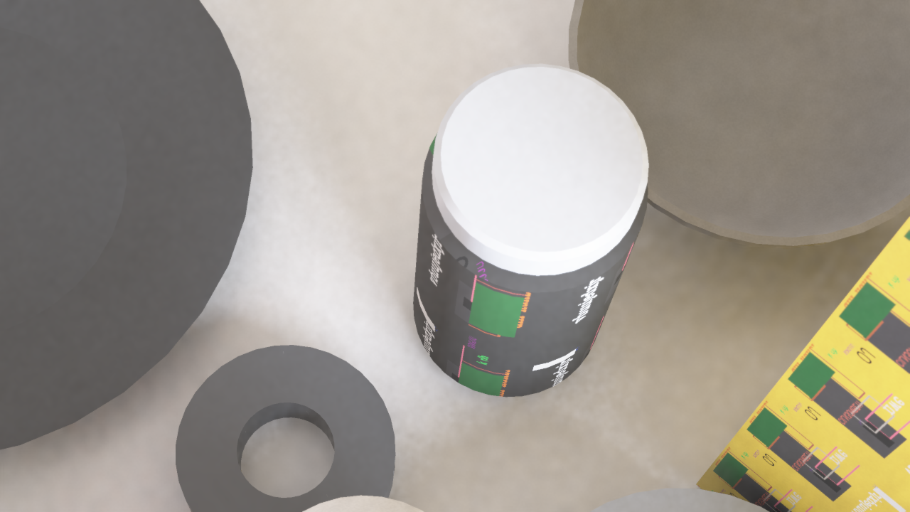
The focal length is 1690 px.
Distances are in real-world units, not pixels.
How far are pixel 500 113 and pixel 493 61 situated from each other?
15.8cm

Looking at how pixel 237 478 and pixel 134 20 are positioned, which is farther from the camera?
pixel 134 20

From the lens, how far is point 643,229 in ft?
1.992

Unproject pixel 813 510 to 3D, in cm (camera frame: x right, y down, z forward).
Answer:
(10.9, 7.7, 51.3)

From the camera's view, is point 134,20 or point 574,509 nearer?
point 574,509

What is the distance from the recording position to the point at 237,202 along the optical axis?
582 mm

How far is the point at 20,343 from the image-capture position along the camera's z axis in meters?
0.574

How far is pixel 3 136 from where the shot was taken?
1.981 feet

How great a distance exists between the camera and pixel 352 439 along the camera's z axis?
55.5 centimetres

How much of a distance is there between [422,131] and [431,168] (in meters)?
0.133

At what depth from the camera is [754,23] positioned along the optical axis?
633 millimetres

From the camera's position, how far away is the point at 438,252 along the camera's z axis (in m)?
0.489

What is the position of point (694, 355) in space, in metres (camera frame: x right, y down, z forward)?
(0.084, 0.035, 0.591)

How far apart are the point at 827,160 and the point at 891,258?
0.256m

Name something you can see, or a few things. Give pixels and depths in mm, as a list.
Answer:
- bowl (761, 109): 622 mm

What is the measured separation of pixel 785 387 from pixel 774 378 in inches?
5.25

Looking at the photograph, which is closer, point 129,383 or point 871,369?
point 871,369

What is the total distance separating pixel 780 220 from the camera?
596mm
